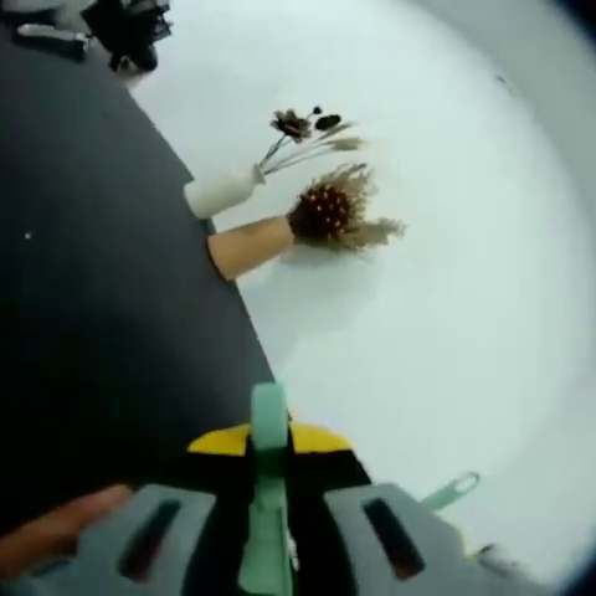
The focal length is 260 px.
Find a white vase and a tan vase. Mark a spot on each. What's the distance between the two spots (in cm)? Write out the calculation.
White vase: at (222, 193), depth ≈ 41.2 cm
Tan vase: at (248, 245), depth ≈ 42.4 cm
Offset in the image plane ≈ 10.2 cm
Depth offset = 42.4 − 41.2 = 1.2 cm
Distance = √(offset in the image plane² + depth offset²) = √(10.2² + 1.2²) = 10.3 cm
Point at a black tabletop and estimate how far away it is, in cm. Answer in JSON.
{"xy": [72, 323], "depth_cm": 9.3}
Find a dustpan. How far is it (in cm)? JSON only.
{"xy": [267, 427], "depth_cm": 9.4}
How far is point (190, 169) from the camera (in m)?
0.598
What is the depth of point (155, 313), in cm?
17.9
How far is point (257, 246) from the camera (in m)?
0.426
